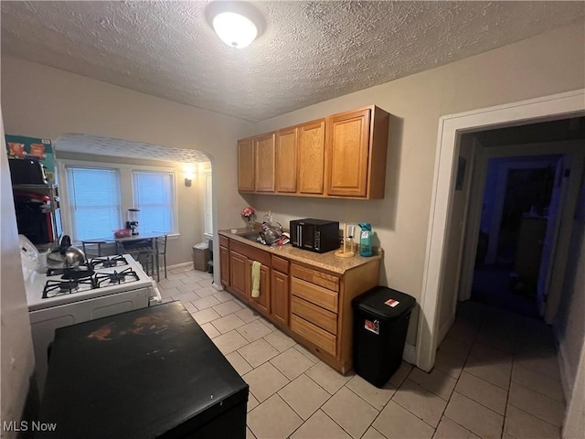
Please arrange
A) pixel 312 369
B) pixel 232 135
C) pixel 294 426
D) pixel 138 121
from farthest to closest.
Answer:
pixel 232 135
pixel 138 121
pixel 312 369
pixel 294 426

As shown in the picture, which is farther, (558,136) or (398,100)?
(558,136)

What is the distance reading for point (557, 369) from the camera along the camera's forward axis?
2055 millimetres

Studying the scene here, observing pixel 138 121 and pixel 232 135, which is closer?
pixel 138 121

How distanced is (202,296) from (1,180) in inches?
114

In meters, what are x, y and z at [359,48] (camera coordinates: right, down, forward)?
(0.47, -1.20, 1.62)

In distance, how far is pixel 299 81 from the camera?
84.4 inches

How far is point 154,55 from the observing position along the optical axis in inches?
68.9

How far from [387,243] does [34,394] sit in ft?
8.02

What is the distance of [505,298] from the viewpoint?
344 centimetres

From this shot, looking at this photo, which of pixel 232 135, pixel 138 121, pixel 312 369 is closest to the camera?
pixel 312 369

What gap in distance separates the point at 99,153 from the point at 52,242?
270 cm

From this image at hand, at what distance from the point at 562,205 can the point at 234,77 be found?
3945 mm

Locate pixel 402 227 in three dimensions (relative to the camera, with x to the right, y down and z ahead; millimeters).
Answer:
(1006, 71, 2115)

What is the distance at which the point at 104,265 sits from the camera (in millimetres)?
2053

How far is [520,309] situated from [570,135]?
7.23 ft

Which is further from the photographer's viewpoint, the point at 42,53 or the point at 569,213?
the point at 569,213

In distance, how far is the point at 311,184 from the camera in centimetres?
248

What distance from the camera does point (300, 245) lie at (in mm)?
2498

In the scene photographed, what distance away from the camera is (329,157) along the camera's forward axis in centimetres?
227

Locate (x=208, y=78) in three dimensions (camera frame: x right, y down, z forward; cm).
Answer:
(-76, -128, 210)

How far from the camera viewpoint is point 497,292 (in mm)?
3646

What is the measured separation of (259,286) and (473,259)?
2.98 meters
